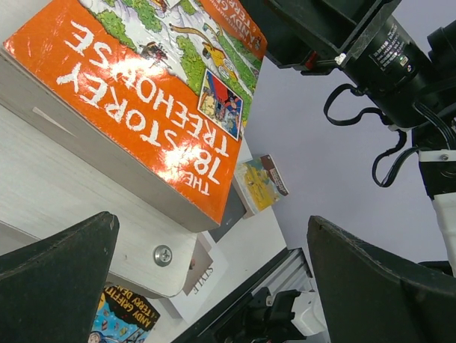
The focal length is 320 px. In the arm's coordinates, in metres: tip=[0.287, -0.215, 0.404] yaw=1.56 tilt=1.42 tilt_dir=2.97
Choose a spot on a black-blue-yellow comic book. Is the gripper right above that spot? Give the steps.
Black-blue-yellow comic book: pixel (127, 316)
Spot straight below the gripper: (151, 240)
Error right in the image ≈ 0.188 m, after correcting for the viewing angle (in raw pixels, the point is left of the landing spot)
Error up in the image ≈ -0.012 m
Image right, in the arm's axes = (cos(yaw), sin(yaw)) = (cos(1.56), sin(1.56)) = (0.011, 1.000)
Image up, in the arm's axes = (-sin(yaw), cos(yaw)) = (-1.000, 0.011)
Move = error right · image right + error up · image up = 0.188 · (0.011, 1.000) + (-0.012) · (-1.000, 0.011) = (0.014, 0.188) m
Goal = tip + move = (0.287, -0.215) + (0.014, 0.188) = (0.301, -0.027) m
Distance to move = √(0.014² + 0.188²) = 0.189 m
Lined up (within 0.02 m)? 0.189 ≥ 0.02, so no
